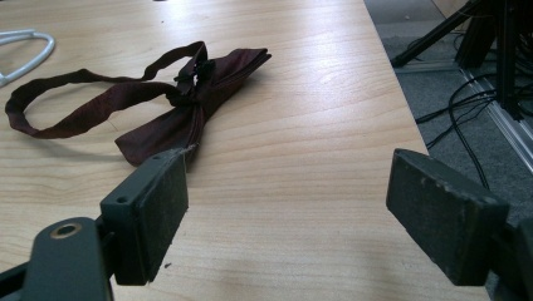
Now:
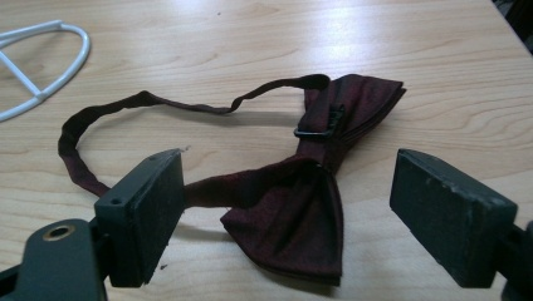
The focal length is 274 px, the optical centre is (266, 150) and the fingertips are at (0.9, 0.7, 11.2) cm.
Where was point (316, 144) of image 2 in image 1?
[187, 84]
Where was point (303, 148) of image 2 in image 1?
[179, 87]
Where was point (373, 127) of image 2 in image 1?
[241, 79]
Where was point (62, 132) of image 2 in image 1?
[11, 96]
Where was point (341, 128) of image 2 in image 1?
[214, 79]
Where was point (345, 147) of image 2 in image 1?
[216, 91]
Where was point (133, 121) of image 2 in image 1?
[75, 93]
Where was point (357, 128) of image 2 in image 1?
[227, 79]
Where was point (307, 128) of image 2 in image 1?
[183, 75]
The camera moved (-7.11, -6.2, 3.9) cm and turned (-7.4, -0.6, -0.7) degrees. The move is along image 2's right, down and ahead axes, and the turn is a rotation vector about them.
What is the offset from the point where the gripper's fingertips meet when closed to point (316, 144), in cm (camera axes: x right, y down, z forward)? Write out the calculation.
Match in image 1: (187, 84)
Lens distortion: small
Without the rotation = (187, 84) rotated by (7.4, 0.6, 0.7) degrees = (188, 44)
Shift in x = 188 - 316 = -128 px
Pixels from centre = 188 - 266 = -78 px
Depth = (focal length * move right - pixels from centre * move ahead) / shift = (274 * (-7.11) - (-78) * 3.9) / (-128) = (-1948.14 - (-304.2)) / (-128) = -1643.94 / (-128) = 12.8 cm
Right of the camera = (x - centre x) * depth / focal length = (316 - 266) * 12.8 / 274 = 2.3 cm
Down from the camera = (y - centre y) * depth / focal length = (144 - 150) * 12.8 / 274 = -0.3 cm
From the fingertips = (right, down, depth) - fingertips = (2.3, -0.3, 12.8) - (0.9, 0.7, 11.2) = (1.4, -1.0, 1.6) cm
Between the fingers? no
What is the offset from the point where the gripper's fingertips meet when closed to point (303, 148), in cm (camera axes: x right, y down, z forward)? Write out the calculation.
Match in image 1: (179, 87)
Lens distortion: small
Without the rotation = (179, 87) rotated by (7.4, 0.6, 0.7) degrees = (180, 48)
Shift in x = 180 - 303 = -123 px
Pixels from centre = 180 - 266 = -86 px
Depth = (focal length * move right - pixels from centre * move ahead) / shift = (274 * (-7.11) - (-86) * 3.9) / (-123) = (-1948.14 - (-335.4)) / (-123) = -1612.74 / (-123) = 13.1 cm
Right of the camera = (x - centre x) * depth / focal length = (303 - 266) * 13.1 / 274 = 1.8 cm
Down from the camera = (y - centre y) * depth / focal length = (148 - 150) * 13.1 / 274 = -0.1 cm
From the fingertips = (right, down, depth) - fingertips = (1.8, -0.1, 13.1) - (0.9, 0.7, 11.2) = (0.9, -0.8, 1.9) cm
Between the fingers? no
